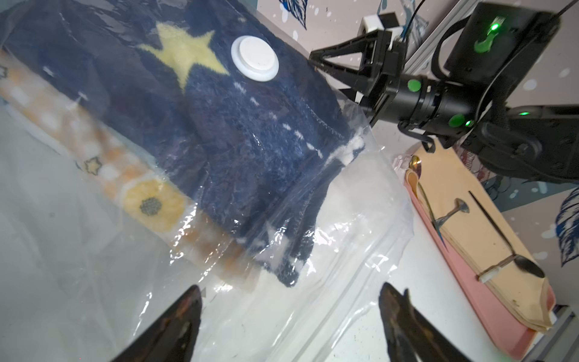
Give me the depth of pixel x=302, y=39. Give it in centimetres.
56.3
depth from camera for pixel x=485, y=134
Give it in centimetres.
20.2
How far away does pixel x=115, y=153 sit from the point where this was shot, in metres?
0.186
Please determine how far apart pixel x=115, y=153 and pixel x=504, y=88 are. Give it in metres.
0.379
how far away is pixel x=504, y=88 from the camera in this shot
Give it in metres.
0.201
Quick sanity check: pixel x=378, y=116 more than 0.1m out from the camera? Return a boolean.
True
